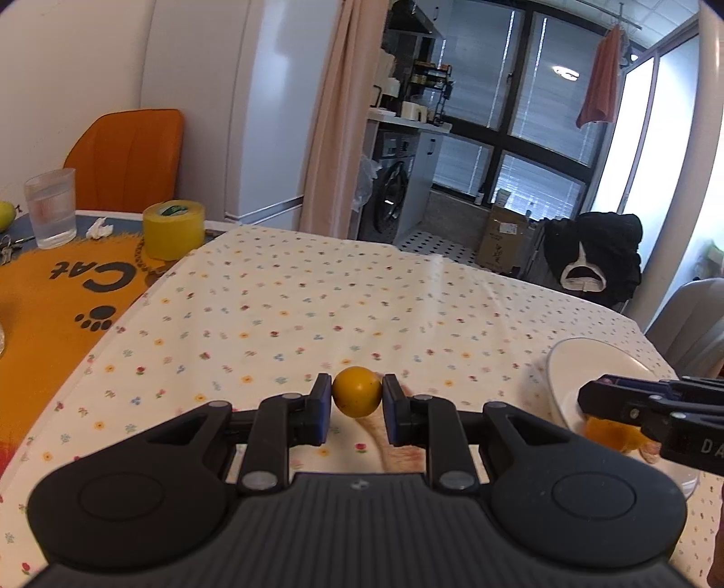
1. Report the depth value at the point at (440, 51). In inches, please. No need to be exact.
~86 in.
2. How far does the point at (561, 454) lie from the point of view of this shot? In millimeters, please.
~60 mm.
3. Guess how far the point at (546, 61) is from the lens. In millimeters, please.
~1817 mm.
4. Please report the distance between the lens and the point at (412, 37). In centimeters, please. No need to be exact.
~209 cm.
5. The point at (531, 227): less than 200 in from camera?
Yes.
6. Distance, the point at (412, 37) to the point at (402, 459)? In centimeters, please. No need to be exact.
~297 cm.
